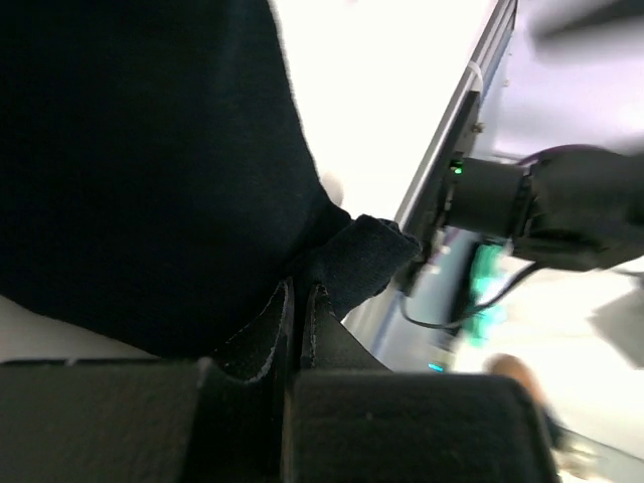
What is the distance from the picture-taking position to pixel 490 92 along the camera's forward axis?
459 millimetres

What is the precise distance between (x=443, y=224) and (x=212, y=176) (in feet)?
0.925

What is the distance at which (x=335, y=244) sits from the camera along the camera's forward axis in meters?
0.153

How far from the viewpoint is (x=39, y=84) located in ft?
0.220

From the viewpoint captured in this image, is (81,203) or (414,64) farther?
(414,64)

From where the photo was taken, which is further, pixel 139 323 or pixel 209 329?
pixel 209 329

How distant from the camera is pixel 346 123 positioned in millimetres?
176

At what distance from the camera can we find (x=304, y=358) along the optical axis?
8.0 centimetres

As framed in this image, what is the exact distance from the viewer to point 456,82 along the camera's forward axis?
1.089 ft

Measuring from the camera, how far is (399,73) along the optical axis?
0.215 meters

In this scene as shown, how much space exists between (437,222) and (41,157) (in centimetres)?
31.1

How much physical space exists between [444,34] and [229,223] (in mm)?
232

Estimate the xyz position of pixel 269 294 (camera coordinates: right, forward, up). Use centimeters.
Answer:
(-1.9, 14.3, -1.8)

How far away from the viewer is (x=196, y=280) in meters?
0.114

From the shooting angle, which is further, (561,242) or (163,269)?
(561,242)

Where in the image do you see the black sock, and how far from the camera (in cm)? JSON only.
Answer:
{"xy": [151, 151], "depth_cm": 8.9}

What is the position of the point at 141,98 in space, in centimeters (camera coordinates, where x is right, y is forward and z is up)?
(-3.8, 8.3, 3.1)
